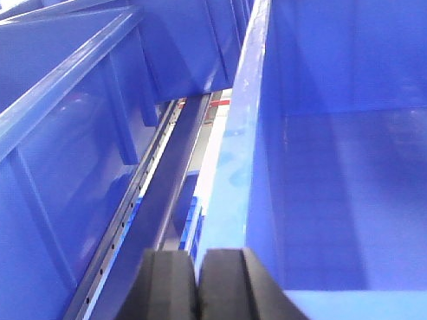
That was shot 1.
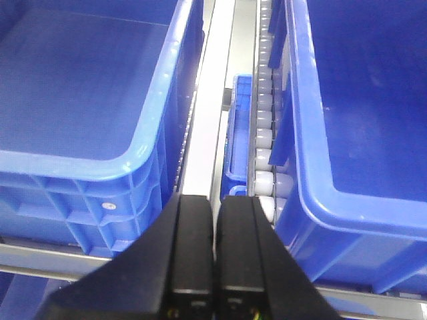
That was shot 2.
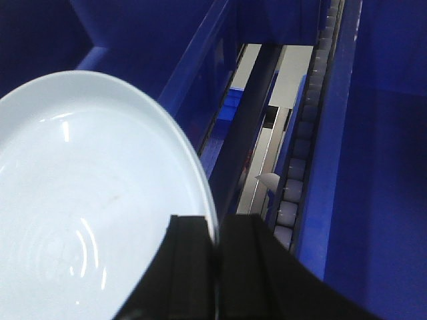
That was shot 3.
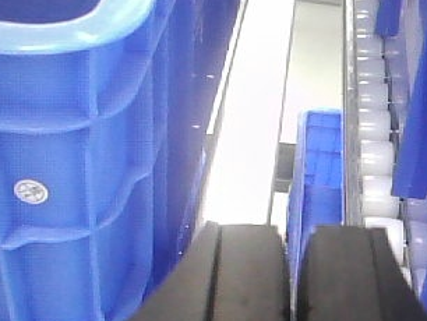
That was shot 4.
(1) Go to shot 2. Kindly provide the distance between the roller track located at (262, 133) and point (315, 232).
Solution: 24.4 centimetres
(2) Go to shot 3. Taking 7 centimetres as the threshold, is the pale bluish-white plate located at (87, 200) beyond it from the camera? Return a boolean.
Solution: True
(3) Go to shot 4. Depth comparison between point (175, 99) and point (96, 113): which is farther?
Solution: Point (175, 99)
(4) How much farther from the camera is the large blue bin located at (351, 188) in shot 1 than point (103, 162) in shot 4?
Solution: 20.7 centimetres
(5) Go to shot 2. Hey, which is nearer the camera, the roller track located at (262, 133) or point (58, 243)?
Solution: Point (58, 243)
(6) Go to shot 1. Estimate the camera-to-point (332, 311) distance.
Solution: 10.9 centimetres
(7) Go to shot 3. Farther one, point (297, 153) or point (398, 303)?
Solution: Point (297, 153)
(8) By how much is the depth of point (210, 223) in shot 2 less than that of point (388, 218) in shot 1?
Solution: 29.4 centimetres
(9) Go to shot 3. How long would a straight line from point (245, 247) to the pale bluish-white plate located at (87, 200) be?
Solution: 9.5 centimetres
